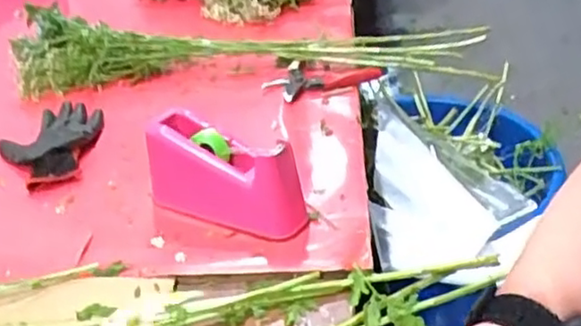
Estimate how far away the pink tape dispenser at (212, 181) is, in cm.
78.9
